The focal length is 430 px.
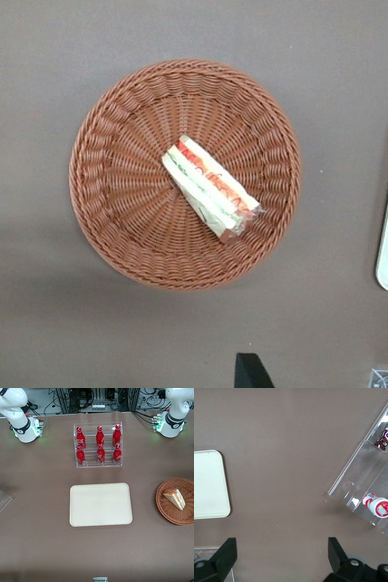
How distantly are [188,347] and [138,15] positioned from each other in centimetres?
47.2

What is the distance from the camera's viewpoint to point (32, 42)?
556 mm

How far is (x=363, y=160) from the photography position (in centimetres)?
63.8

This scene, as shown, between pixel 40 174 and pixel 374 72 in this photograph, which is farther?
pixel 374 72

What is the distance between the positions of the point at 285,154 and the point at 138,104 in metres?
0.199

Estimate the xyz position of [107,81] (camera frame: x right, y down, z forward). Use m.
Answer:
(-0.116, -0.149, 0.576)

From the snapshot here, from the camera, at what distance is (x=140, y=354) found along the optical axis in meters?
0.635

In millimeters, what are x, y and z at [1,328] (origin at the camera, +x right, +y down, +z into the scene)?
(-285, 199, 601)

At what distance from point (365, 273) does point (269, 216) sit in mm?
188

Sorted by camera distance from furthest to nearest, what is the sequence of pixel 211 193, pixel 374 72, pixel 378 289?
pixel 378 289
pixel 374 72
pixel 211 193

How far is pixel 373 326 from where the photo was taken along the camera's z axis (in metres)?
0.676

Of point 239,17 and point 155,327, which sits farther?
point 155,327

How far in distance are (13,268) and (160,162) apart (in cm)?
25.9

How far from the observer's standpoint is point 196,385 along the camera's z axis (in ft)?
2.143

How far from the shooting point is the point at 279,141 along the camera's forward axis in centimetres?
57.0

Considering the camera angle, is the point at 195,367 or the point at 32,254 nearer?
the point at 32,254

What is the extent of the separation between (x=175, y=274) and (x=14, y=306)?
24.4 centimetres

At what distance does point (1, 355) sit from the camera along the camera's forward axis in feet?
1.990

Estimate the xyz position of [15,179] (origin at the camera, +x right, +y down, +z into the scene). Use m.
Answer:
(-0.246, -0.021, 0.576)

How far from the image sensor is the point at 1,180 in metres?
0.573

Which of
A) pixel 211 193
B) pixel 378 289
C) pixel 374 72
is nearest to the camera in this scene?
pixel 211 193

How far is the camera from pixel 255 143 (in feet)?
1.956

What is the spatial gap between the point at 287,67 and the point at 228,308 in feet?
1.139
